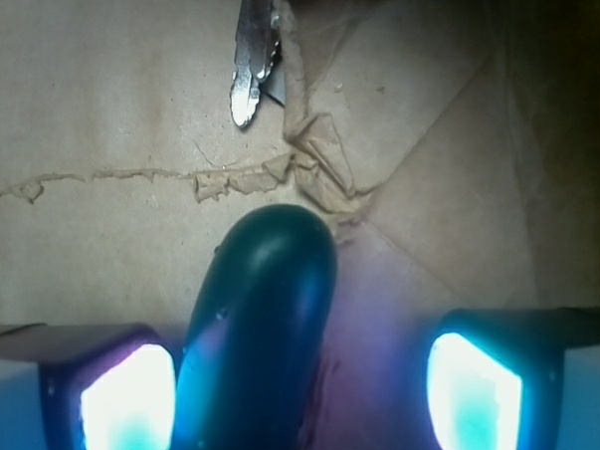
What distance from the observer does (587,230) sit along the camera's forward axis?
77mm

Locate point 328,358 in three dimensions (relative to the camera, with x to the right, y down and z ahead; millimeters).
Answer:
(7, 31, 76)

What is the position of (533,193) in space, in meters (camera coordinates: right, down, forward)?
(0.056, -0.008, 0.078)

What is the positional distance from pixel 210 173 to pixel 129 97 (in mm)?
29

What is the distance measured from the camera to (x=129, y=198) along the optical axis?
7.7 centimetres

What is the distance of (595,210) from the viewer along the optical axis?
0.08 metres

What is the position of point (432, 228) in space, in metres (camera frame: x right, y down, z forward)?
(0.031, 0.001, 0.078)

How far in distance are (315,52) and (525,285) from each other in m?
0.07

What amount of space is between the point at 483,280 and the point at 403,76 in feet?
0.17

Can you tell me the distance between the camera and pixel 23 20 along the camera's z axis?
0.08m

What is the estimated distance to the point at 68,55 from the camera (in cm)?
7.8

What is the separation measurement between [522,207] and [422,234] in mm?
25

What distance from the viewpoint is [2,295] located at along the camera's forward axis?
0.237ft

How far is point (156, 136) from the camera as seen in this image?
78 mm

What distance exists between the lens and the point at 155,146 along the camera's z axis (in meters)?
0.08

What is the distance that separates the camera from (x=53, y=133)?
0.08 m

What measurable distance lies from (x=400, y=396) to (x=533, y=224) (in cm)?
5.2

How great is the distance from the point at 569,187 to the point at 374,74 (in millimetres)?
55
